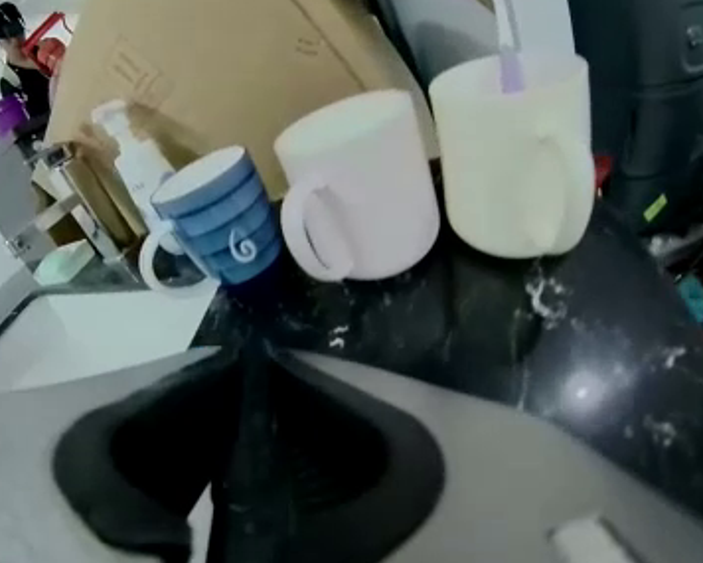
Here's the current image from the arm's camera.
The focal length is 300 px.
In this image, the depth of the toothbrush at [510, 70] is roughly 5.8 inches.
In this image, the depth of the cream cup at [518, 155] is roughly 5.0 inches.
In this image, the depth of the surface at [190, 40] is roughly 6.2 inches.
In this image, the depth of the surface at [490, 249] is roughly 6.9 inches.
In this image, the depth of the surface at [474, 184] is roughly 6.0 inches.
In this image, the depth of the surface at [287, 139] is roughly 6.2 inches.
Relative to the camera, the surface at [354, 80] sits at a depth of 8.0 inches.
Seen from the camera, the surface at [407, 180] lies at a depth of 6.1 inches.
